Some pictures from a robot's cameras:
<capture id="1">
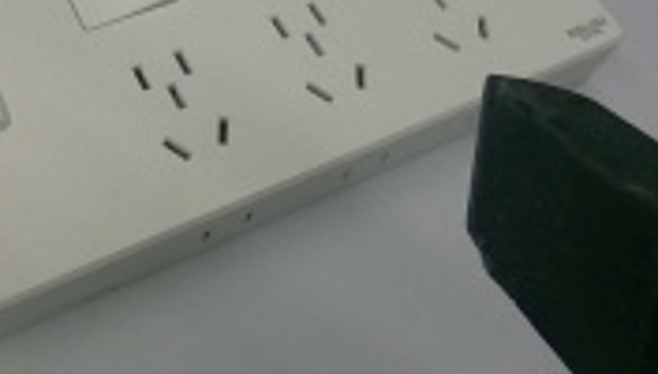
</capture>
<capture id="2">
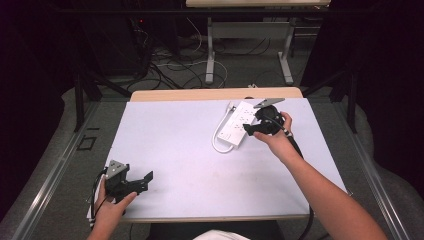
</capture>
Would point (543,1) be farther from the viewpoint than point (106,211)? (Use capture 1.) yes
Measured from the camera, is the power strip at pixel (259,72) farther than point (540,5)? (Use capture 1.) no
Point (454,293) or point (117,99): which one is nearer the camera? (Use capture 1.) point (117,99)
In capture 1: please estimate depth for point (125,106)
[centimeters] 21 cm
